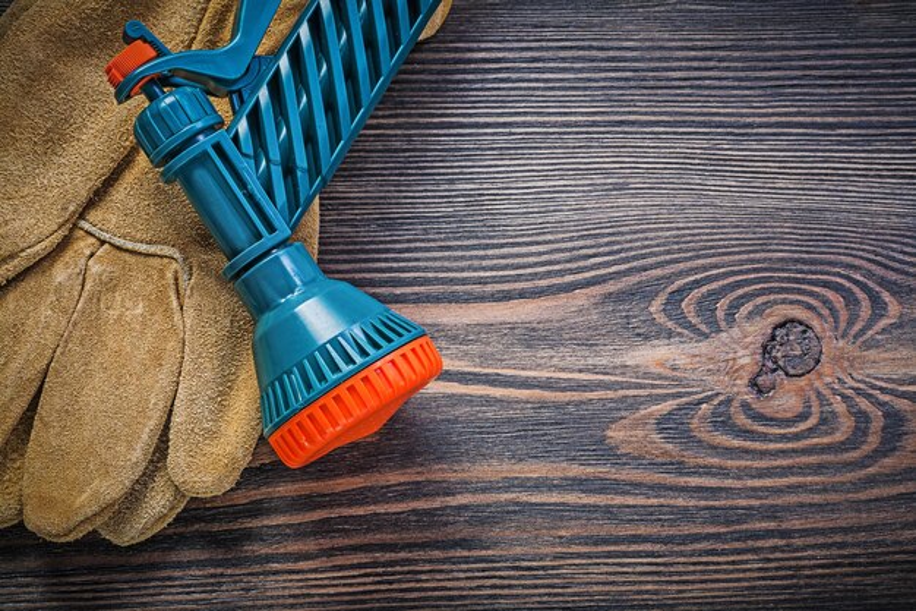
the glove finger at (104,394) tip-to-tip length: 8.5 cm
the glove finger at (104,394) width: 3.5 cm
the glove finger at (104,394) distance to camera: 35.5 cm
